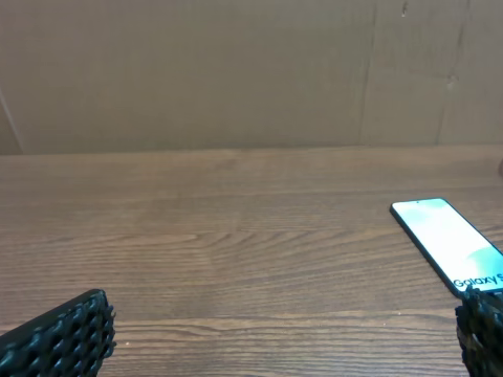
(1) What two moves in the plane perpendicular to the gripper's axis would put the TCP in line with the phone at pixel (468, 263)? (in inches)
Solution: It's 7.7 in to the right and 5.7 in down in the gripper's frame.
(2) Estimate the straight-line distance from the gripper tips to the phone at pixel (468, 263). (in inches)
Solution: Estimated at 12.4 in.
